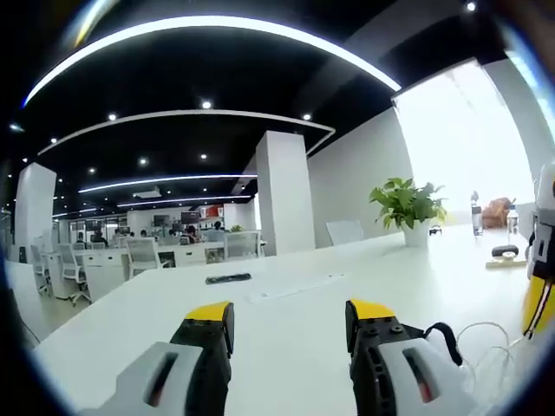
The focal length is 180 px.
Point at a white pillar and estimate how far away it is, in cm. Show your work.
Pixel: (282, 169)
Edges: (258, 194), (309, 189)
Apparent span = √((309 − 258)² + (194 − 189)²) = 51 px
Real span ≈ 90.0 cm
Depth = focal length × real span ÷ apparent span = 180 × 90.0 ÷ 51 = 317.6 cm
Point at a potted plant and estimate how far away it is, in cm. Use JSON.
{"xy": [409, 205], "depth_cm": 69.8}
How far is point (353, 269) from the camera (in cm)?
50.0
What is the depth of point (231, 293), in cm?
38.9
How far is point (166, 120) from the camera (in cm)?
232.3
